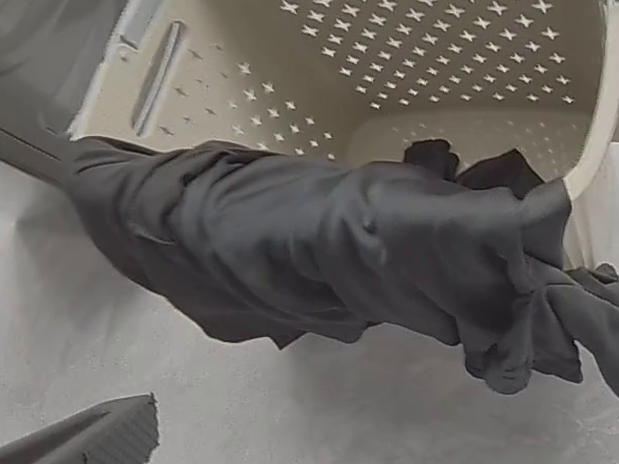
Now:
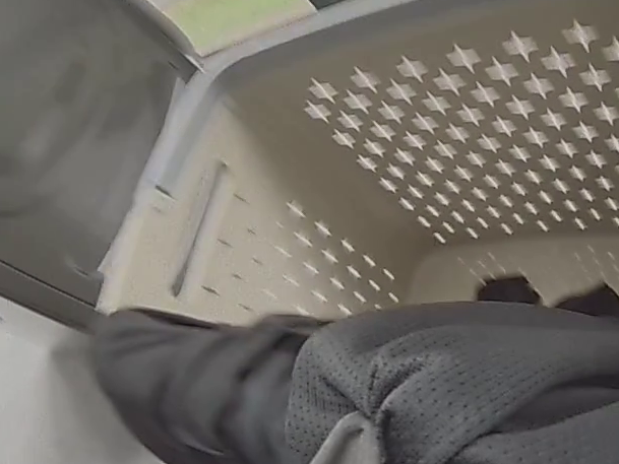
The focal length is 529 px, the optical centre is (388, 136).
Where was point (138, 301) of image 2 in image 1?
[102, 132]
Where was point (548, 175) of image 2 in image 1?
[468, 49]
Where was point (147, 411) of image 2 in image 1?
[108, 212]
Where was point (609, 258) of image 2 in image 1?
[524, 131]
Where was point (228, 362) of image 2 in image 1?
[175, 171]
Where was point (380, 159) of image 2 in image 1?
[321, 26]
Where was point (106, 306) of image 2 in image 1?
[78, 137]
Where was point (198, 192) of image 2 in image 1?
[159, 47]
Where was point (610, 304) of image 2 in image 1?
[515, 163]
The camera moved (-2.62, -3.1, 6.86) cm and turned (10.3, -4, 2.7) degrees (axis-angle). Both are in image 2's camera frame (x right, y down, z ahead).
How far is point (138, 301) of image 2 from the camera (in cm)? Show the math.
Match in image 1: (102, 132)
Lens distortion: too large to triangulate
Depth ≈ 32.6 cm
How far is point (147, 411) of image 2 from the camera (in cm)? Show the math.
Match in image 1: (108, 212)
Lens distortion: too large to triangulate
Depth ≈ 24.7 cm
